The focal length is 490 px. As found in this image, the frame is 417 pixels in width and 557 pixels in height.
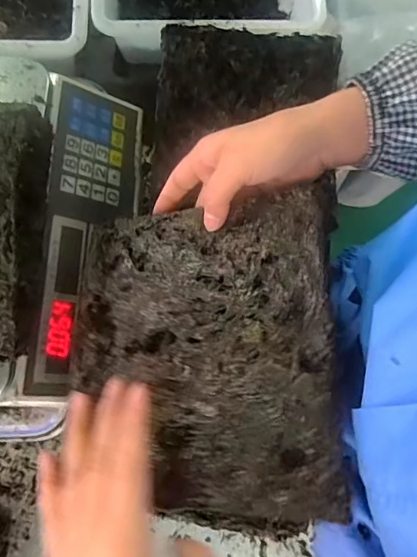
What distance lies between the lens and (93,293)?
1.177ft

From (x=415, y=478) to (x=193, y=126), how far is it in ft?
1.162

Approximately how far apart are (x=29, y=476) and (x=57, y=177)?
39.0 centimetres

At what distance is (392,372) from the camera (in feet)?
0.887

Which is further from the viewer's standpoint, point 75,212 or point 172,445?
point 75,212

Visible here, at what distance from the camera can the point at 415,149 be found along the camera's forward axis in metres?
0.325

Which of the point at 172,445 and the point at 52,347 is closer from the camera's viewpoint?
the point at 172,445

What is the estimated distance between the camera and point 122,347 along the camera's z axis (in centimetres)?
34.2

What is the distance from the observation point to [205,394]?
1.044ft

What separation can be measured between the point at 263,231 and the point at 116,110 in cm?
27.8

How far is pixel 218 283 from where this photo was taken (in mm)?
334

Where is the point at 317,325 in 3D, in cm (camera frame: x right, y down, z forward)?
(6.6, 2.8, 30.7)

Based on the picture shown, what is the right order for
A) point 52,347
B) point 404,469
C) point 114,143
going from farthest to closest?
point 114,143
point 52,347
point 404,469

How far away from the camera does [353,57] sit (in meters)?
0.979

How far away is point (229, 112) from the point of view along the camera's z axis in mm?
469

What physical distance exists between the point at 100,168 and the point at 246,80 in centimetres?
17.3

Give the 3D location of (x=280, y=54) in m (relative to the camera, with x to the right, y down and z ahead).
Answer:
(0.071, -0.222, 0.469)

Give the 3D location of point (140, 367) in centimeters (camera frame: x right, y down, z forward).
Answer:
(-4.7, 6.0, 33.8)

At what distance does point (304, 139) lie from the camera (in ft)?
1.019

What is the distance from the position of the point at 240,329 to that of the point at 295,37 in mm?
313

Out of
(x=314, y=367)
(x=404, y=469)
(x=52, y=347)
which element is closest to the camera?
(x=404, y=469)

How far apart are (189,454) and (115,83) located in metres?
0.524
